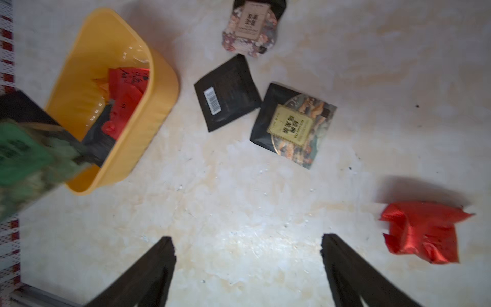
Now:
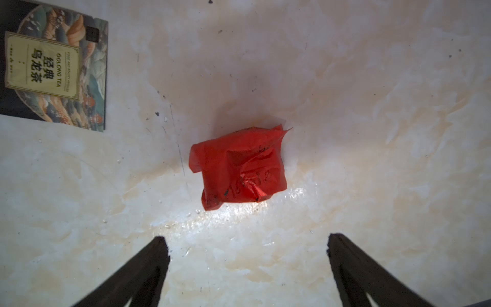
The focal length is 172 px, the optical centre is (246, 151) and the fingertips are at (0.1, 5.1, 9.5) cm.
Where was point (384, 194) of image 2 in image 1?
out of view
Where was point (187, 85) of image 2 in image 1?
[380, 155]
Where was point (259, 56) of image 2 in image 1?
[450, 149]
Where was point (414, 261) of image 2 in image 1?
out of view
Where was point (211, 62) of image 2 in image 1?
[405, 145]
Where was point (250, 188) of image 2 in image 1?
[428, 249]
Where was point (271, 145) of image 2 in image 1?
[452, 222]
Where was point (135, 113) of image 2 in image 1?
[334, 163]
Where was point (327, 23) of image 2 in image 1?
out of view
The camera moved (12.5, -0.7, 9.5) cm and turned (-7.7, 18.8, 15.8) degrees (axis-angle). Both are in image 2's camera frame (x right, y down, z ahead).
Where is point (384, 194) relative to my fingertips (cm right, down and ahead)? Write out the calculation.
Same point in image 1: out of view, so can't triangulate
Depth by eye ~ 16.7 cm
Right of the camera ~ 13.5 cm
Down from the camera ~ 3.9 cm
From the fingertips = (right, down, depth) - fingertips = (13.5, 3.9, 16.7) - (0.1, 5.1, 9.5) = (13.4, -1.2, 7.2) cm
Between the fingers? no
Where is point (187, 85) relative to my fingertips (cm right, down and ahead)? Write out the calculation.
Same point in image 1: (380, 155)
Lens distortion: small
Corrected for the turn = (380, 155) rotated by (7.7, -18.8, -15.8) degrees = (301, 109)
Shift in x = 301 - 187 = 114 px
Pixels from centre = 301 - 246 = 55 px
Depth = (focal length * move right - pixels from centre * move ahead) / shift = (172 * 12.5 - 55 * 9.5) / 114 = (2150 - 522.5) / 114 = 1627.5 / 114 = 14.3 cm
Right of the camera ~ -4.8 cm
Down from the camera ~ -5.2 cm
From the fingertips = (right, down, depth) - fingertips = (-4.8, -5.2, 14.3) - (0.1, 5.1, 9.5) = (-4.9, -10.3, 4.8) cm
Between the fingers? no
